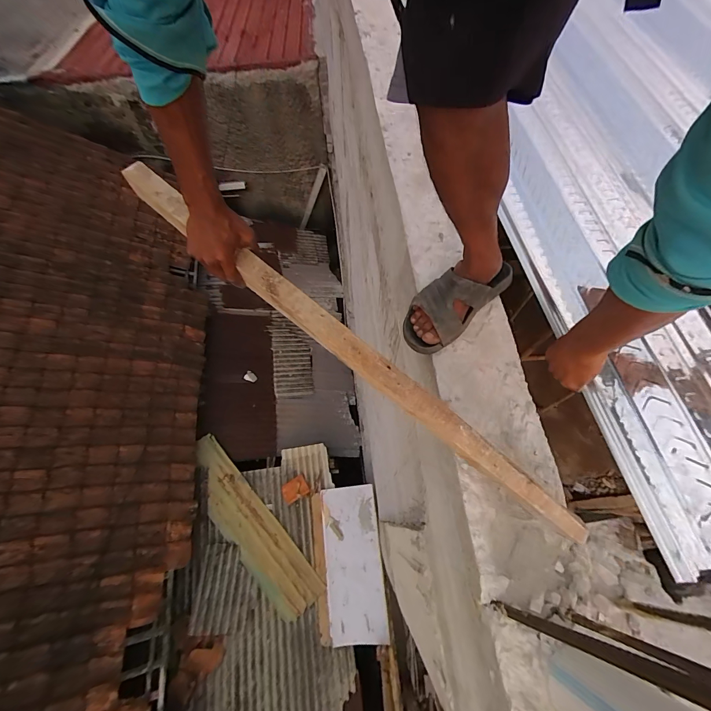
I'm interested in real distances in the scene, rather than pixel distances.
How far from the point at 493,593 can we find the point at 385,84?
134.5 centimetres

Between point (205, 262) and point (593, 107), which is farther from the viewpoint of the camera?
point (593, 107)

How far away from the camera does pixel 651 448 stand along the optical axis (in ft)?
1.747

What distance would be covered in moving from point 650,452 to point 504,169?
0.484 m

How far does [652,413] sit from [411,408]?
398 mm

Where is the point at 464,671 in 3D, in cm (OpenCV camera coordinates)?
(19.1, 54.8, 59.5)

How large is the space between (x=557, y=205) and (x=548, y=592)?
72.0cm

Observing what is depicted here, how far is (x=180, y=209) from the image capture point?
1.823 feet

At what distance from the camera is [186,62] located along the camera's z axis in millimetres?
375

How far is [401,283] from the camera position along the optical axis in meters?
0.832

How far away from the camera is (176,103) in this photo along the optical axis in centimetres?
40.8

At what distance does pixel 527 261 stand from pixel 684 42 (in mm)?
965

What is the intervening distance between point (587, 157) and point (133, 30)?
89.5 centimetres

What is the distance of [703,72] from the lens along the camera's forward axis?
93.1 centimetres

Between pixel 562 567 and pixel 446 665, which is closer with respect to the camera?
pixel 562 567

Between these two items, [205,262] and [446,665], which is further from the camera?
[446,665]

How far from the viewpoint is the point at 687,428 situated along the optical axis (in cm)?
50.9

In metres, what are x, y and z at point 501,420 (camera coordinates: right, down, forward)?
(0.253, 0.111, 0.589)

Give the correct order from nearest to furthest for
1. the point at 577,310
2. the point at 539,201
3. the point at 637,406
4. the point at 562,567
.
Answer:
1. the point at 562,567
2. the point at 637,406
3. the point at 577,310
4. the point at 539,201

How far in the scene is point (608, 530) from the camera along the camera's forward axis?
1.726 ft

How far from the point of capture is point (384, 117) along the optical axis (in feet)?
3.239

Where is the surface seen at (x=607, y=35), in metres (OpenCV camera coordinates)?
(0.729, -0.924, 0.975)

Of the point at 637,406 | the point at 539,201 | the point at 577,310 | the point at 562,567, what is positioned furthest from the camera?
the point at 539,201
